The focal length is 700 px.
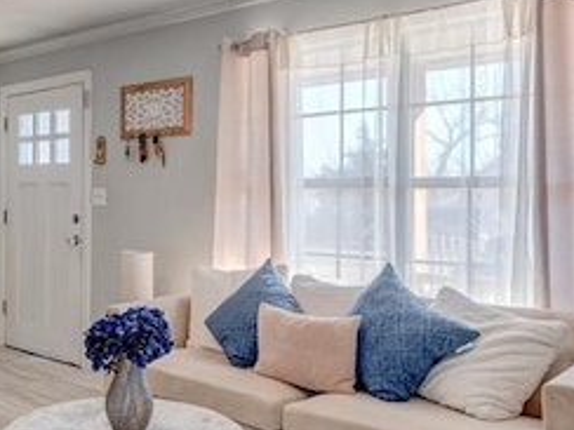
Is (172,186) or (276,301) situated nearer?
(276,301)

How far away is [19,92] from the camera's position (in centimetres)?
513

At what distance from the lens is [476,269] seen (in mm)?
3417

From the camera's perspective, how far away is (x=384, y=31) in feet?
11.7

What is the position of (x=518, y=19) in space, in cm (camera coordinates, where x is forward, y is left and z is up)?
(327, -93, 83)

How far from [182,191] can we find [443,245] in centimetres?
161

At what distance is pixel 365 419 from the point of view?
8.88 ft

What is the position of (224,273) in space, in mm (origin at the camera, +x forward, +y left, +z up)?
(3784, 352, -313)

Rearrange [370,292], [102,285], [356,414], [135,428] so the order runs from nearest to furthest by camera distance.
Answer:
[135,428] → [356,414] → [370,292] → [102,285]

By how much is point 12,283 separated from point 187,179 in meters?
1.94

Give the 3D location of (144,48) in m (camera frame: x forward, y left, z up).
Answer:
(4.48, 0.94, 1.10)

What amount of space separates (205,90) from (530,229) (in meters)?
1.94

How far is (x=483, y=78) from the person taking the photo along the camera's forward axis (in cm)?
338

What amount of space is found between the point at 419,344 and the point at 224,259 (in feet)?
4.50

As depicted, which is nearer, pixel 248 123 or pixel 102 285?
pixel 248 123

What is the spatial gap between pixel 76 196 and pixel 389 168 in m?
2.35

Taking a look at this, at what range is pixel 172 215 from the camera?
439cm

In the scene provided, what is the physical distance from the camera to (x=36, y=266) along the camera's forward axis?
509 cm

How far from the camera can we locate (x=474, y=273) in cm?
342

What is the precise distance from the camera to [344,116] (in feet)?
12.3

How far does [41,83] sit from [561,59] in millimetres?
3450

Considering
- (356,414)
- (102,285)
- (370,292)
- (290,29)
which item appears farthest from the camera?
(102,285)
